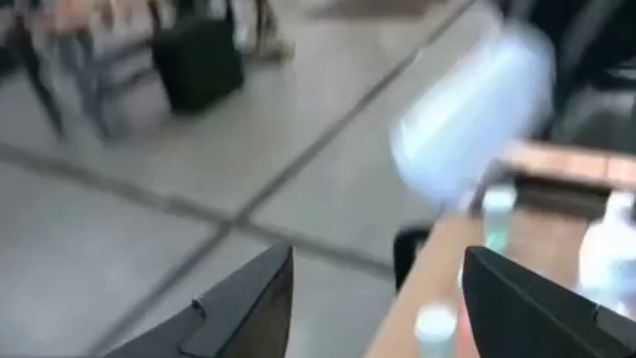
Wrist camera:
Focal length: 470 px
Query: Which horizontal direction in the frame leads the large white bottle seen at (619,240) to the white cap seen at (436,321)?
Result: left
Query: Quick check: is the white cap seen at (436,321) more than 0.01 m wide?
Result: yes
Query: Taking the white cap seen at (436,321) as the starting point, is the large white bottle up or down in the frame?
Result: up
